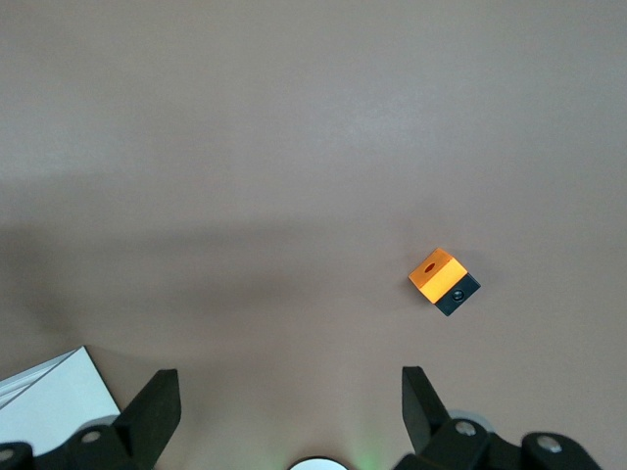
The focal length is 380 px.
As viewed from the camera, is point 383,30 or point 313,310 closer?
point 383,30

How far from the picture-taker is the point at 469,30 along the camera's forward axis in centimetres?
57.0

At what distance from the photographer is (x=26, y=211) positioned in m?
0.627

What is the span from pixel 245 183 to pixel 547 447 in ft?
1.866

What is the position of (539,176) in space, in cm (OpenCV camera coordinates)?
(36.3, -9.7, 61.1)

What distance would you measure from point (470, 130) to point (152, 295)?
0.596 m

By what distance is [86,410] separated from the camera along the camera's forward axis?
0.617 m

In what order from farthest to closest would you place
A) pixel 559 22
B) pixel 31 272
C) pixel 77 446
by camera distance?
pixel 31 272 > pixel 559 22 > pixel 77 446

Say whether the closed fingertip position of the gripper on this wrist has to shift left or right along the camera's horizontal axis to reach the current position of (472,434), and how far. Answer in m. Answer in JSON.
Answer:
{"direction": "right", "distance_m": 0.053}

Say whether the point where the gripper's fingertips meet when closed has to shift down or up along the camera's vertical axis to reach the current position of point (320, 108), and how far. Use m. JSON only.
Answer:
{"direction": "up", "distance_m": 0.261}

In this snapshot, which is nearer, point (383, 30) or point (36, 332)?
point (383, 30)

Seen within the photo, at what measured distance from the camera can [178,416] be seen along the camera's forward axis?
15.4 centimetres

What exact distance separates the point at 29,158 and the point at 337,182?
1.646 ft

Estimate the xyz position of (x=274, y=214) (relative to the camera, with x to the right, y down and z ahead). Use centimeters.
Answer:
(-6.8, -3.6, 62.7)

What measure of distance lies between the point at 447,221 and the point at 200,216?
409 millimetres

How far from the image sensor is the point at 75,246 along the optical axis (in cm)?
63.7

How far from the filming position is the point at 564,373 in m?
0.678

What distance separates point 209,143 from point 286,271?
244 mm

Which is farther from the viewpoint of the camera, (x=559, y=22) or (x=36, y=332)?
(x=36, y=332)

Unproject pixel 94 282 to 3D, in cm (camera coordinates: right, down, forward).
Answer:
(-38.2, 7.9, 64.9)

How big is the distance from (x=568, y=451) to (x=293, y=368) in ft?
2.044

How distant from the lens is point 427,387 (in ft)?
0.425

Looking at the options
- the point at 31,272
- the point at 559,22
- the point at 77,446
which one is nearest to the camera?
the point at 77,446

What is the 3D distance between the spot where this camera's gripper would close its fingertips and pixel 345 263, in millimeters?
482

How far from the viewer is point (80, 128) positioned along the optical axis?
602 mm

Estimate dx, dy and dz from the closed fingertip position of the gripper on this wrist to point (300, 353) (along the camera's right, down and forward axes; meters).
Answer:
(-0.017, 0.149, 0.509)

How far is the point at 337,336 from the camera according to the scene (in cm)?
66.6
